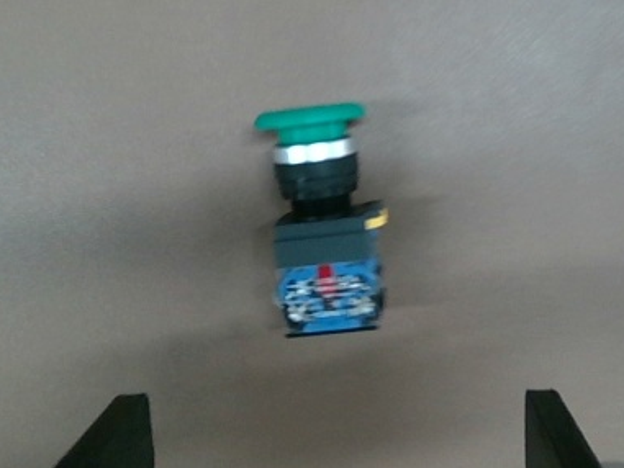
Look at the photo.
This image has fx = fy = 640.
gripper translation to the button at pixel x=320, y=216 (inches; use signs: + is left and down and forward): +0, -2, +2
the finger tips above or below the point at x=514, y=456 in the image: above
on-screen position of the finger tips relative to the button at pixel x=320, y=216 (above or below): below
